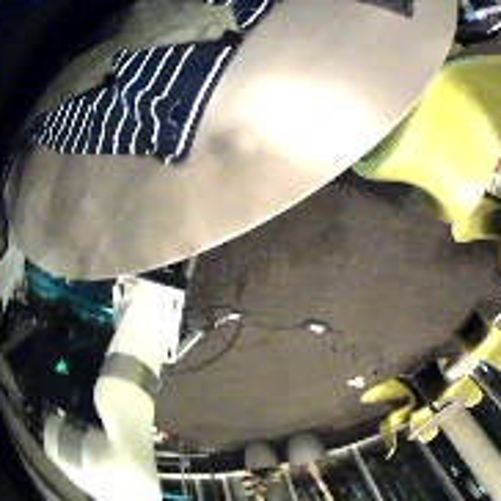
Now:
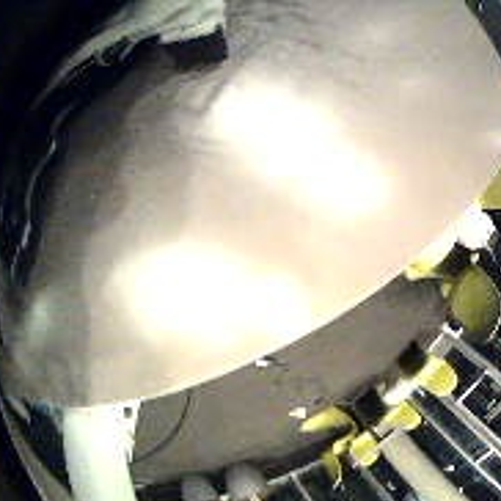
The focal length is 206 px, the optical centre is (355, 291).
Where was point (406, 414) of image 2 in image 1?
[466, 389]
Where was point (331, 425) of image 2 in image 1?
[390, 397]
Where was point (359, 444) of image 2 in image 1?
[419, 418]
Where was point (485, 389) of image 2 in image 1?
out of view
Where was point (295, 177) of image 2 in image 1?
[237, 134]
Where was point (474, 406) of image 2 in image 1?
out of view
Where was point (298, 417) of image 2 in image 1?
[357, 386]
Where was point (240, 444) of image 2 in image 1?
[303, 412]
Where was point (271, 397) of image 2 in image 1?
[329, 365]
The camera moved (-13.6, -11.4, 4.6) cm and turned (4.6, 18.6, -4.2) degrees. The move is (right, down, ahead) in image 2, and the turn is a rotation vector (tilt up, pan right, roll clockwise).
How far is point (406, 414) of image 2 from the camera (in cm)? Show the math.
Same point in image 1: (466, 389)
Lens distortion: too large to triangulate
Estimated depth ≈ 267.3 cm
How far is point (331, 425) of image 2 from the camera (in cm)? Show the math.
Same point in image 1: (390, 397)
Lens distortion: too large to triangulate
Estimated depth ≈ 219.5 cm
